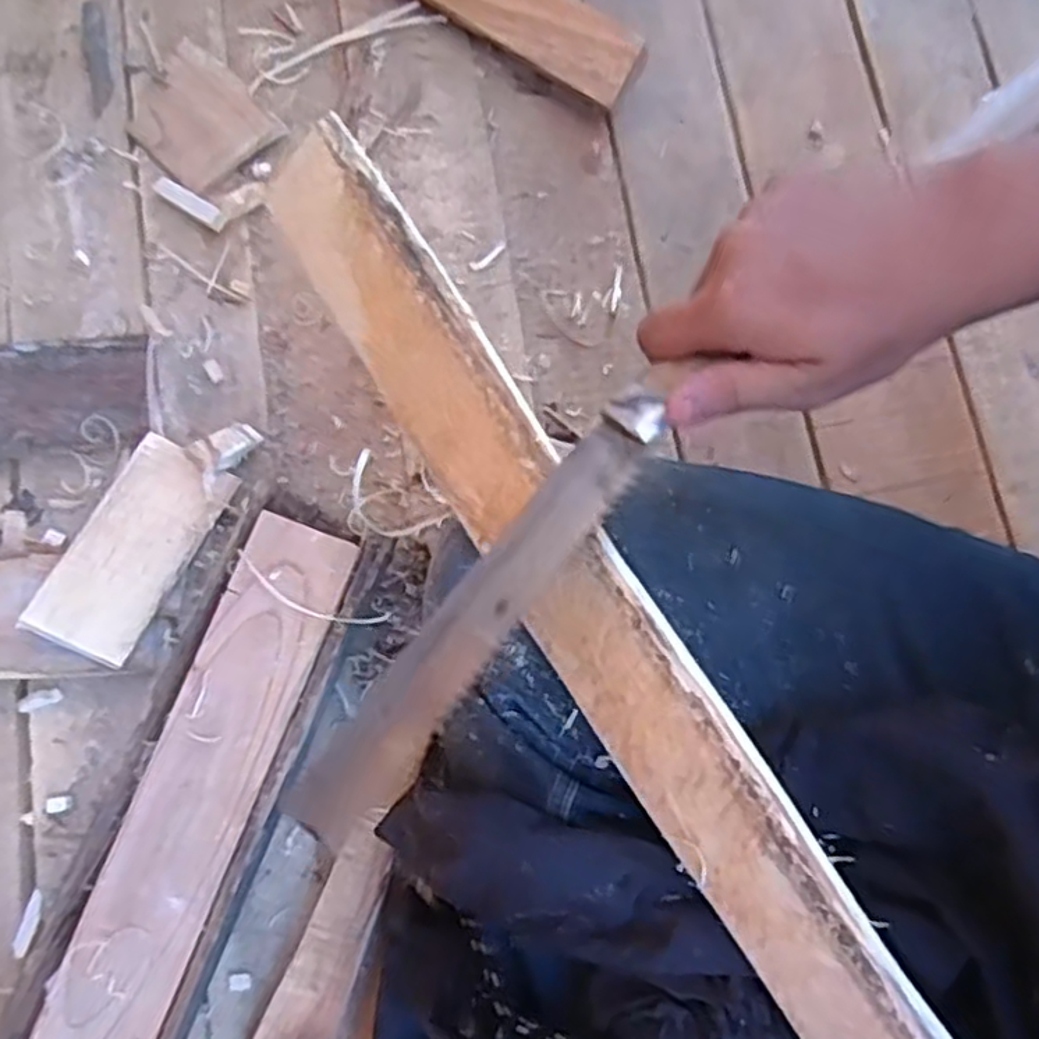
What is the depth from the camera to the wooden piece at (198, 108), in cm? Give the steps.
Edge pixels: (168, 55), (264, 150)
Physical size parallel to the image plane ~ 9.6 cm
Size in pixels = sqrt((264 - 168)**2 + (150 - 55)**2) = 135 px
Focal length ~ 870 px
Depth = focal length * physical size / size in pixels = 870 * 9.6 / 135 = 61.9 cm
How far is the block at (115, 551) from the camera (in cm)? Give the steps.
Edge pixels: (209, 445), (71, 652)
Physical size parallel to the image plane ~ 15.1 cm
Size in pixels = sqrt((209 - 71)**2 + (652 - 445)**2) = 249 px
Depth = focal length * physical size / size in pixels = 870 * 15.1 / 249 = 52.8 cm
